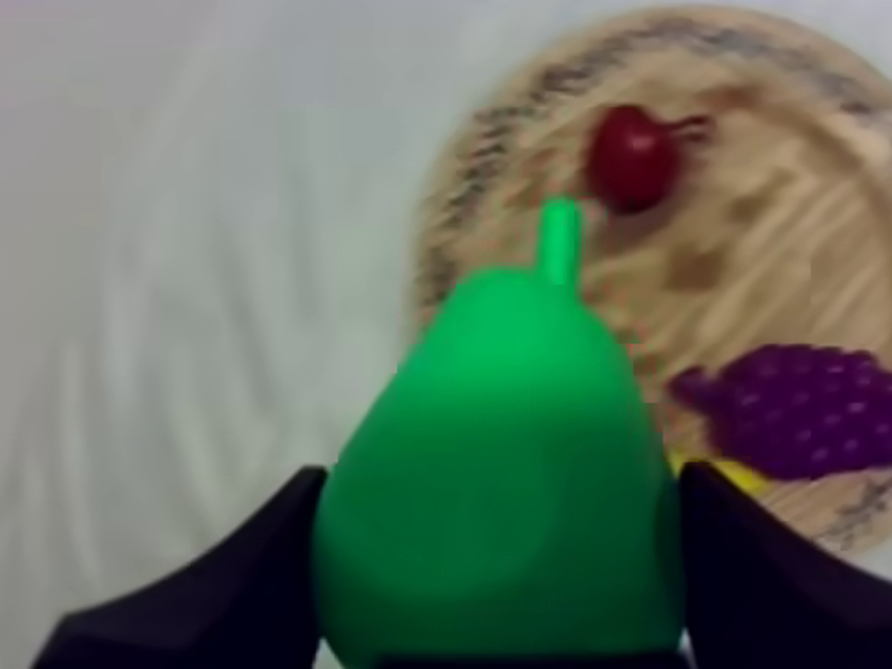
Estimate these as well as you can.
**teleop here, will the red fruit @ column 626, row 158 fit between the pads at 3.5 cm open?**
Nope.

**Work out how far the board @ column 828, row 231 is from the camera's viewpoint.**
Roughly 35.4 cm.

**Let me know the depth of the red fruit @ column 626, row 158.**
Roughly 34.3 cm.

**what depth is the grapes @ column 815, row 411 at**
Roughly 31.1 cm.

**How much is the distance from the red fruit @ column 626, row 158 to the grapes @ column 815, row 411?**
Roughly 15.4 cm.

